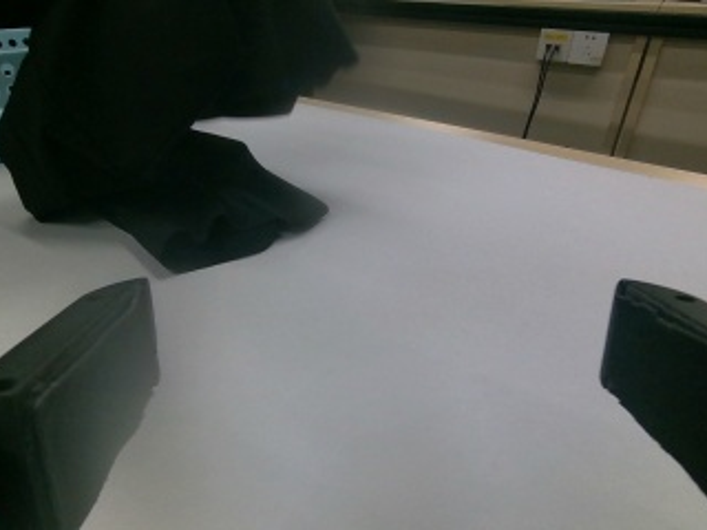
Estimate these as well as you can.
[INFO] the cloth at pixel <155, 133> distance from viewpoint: 0.250 metres
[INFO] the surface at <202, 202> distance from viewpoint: 0.288 metres
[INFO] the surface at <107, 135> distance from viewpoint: 0.253 metres
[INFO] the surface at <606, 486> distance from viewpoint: 0.157 metres
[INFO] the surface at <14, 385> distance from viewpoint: 0.057 metres
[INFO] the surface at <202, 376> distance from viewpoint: 0.191 metres
